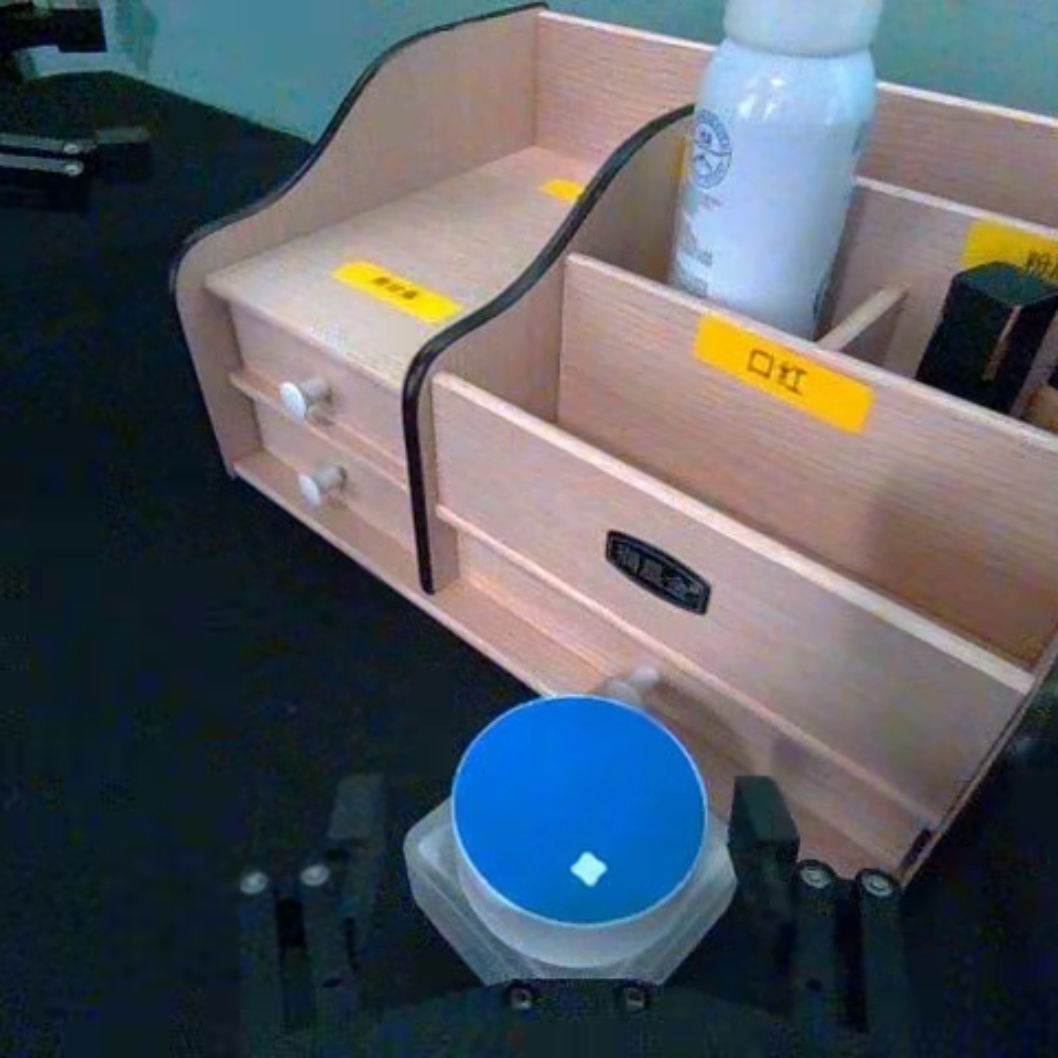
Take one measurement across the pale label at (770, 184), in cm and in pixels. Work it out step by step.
Physical size ≈ 4.4 cm
Edge pixels: (689, 165), (850, 203)
Size in the image = √((850 − 689)² + (203 − 165)²) = 165 px
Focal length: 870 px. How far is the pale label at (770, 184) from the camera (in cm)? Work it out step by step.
Depth = focal length × physical size ÷ size in the image = 870 × 4.4 ÷ 165 = 23.2 cm
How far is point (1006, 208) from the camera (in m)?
0.271
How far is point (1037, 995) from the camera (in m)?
0.203
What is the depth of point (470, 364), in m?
0.247
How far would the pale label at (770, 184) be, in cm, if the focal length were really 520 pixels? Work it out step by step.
Depth = focal length × physical size ÷ size in the image = 520 × 4.4 ÷ 165 = 13.9 cm
